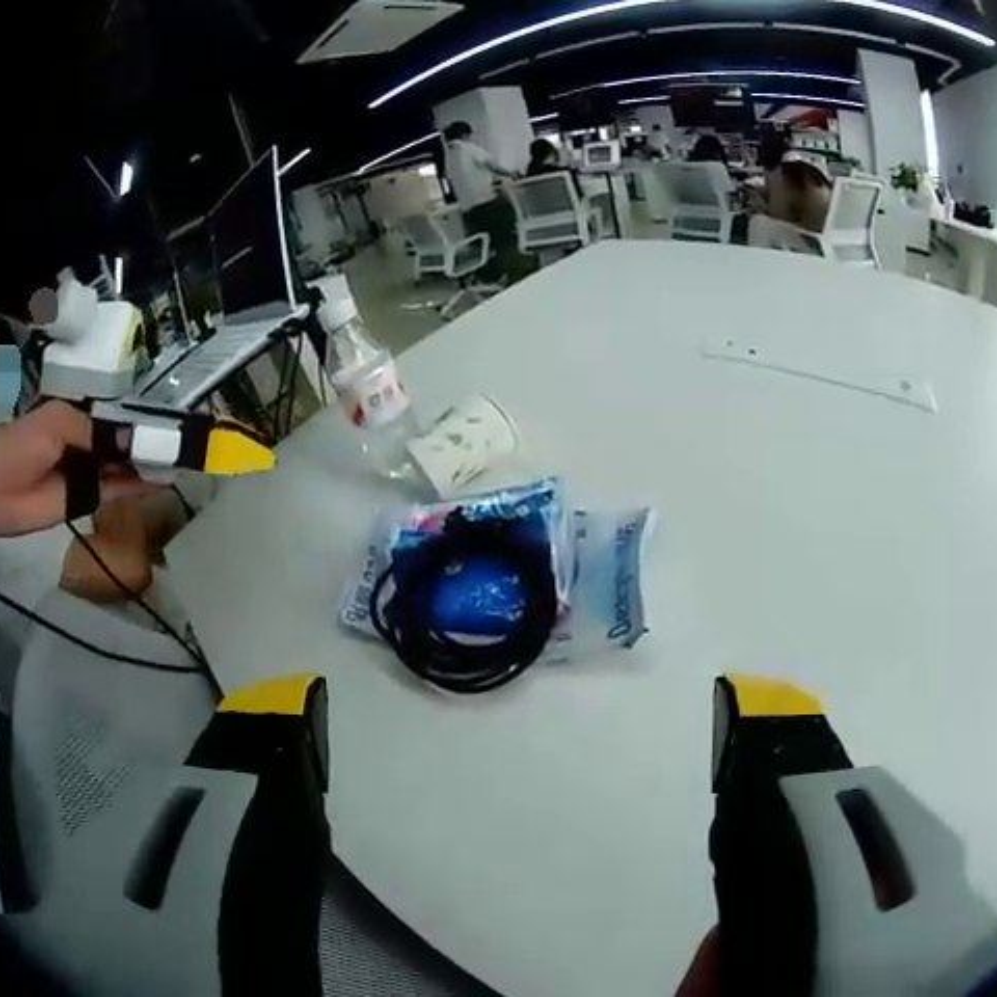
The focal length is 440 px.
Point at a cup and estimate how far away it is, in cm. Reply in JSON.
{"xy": [472, 437], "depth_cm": 34.6}
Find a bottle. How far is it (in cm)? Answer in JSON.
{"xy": [360, 368], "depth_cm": 33.8}
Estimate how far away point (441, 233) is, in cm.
266.2
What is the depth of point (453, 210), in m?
3.14
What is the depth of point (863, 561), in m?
0.22
